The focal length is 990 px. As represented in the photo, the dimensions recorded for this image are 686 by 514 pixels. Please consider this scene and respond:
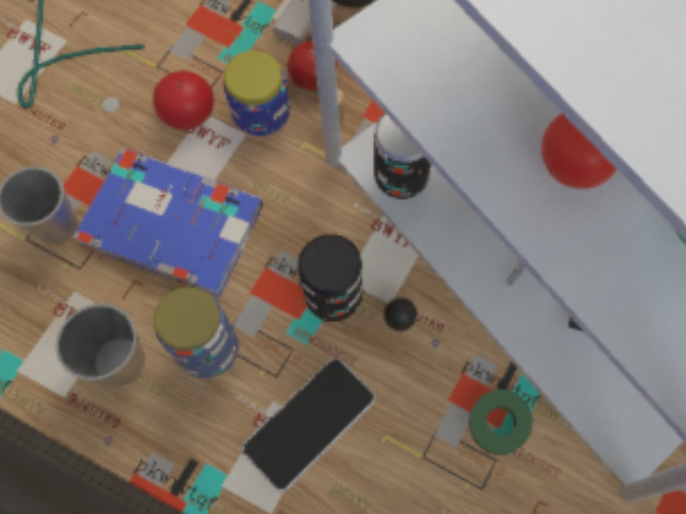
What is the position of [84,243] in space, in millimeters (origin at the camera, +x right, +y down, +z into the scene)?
(-287, -17, 1165)

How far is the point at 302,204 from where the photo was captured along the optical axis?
118.4 centimetres

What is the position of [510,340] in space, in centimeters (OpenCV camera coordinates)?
(18.9, 9.5, 111.2)

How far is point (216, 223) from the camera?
1.15 meters

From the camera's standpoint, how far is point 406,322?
1.10 meters

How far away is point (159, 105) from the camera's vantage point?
3.835 feet

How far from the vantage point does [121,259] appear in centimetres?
117.0

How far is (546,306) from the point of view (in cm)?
112.2

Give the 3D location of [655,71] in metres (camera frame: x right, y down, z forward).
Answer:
(0.196, -0.116, 0.598)

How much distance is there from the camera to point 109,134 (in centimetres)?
121.8

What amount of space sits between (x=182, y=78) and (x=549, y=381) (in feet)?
1.79

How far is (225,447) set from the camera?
1.10 metres

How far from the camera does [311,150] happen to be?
1.21 metres
